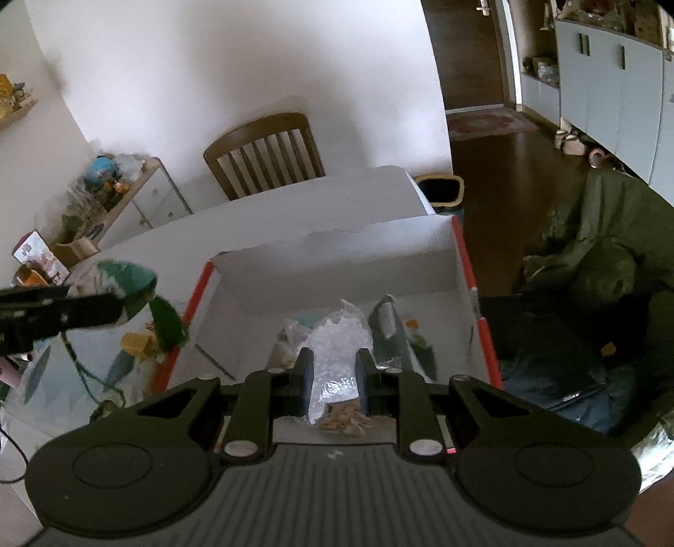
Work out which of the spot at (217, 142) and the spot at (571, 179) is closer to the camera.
The spot at (217, 142)
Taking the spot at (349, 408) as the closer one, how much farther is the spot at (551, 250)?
29.6 centimeters
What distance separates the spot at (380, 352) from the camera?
28.4 centimeters
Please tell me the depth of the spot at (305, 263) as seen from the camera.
34.1 centimeters
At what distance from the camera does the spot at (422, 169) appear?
131.6 centimeters
